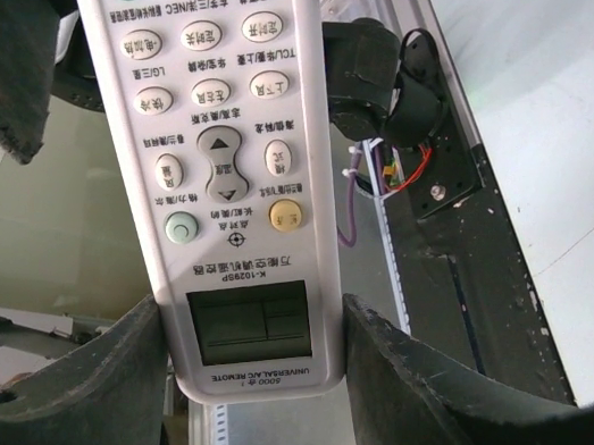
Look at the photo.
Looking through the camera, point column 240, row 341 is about 12.6 cm away.
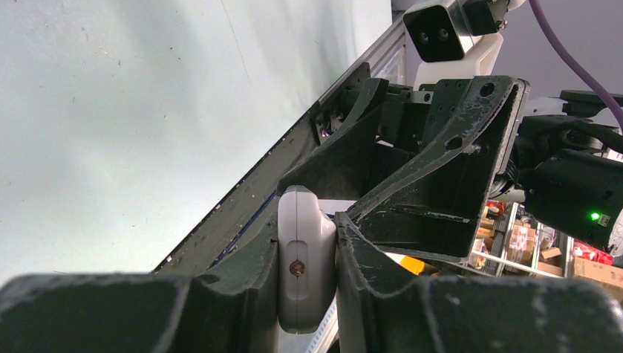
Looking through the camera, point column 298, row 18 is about 42.2 cm away.
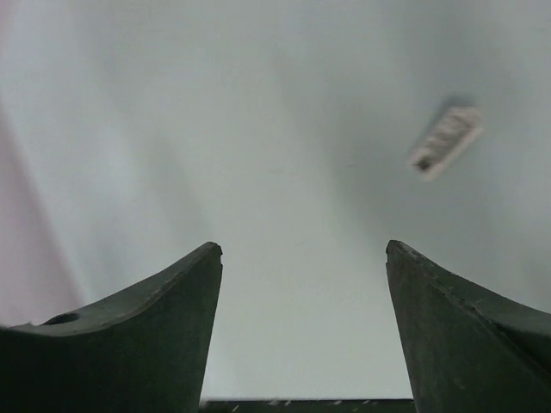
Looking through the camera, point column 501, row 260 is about 24.6 cm away.
